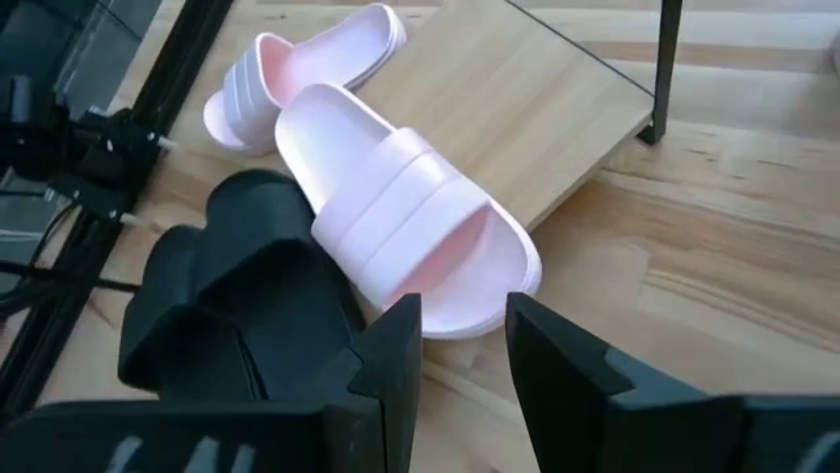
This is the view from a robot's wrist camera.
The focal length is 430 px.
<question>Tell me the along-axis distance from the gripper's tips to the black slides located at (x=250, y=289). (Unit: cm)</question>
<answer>About 18.0 cm, forward only.</answer>
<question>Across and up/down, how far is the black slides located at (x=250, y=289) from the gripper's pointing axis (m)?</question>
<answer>It's 0.141 m left and 0.089 m down in the gripper's frame.</answer>
